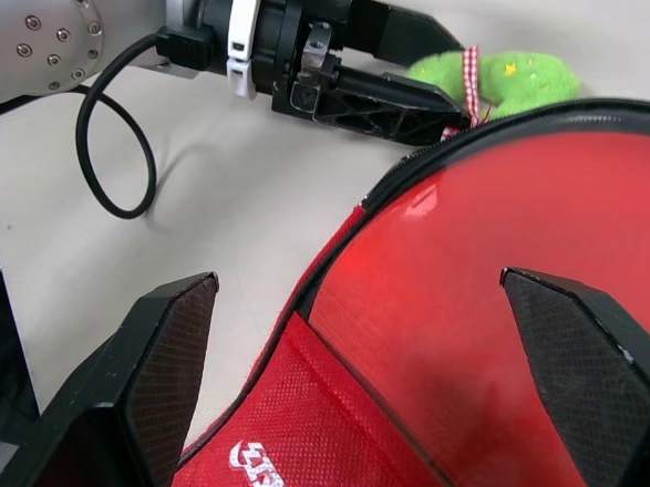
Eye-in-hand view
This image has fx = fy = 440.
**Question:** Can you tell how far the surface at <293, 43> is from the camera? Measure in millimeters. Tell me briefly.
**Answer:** 203 mm or so.

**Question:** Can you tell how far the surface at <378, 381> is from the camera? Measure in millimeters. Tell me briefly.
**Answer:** Close to 150 mm.

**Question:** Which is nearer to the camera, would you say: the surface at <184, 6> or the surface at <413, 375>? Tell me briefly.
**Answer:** It's the surface at <413, 375>.

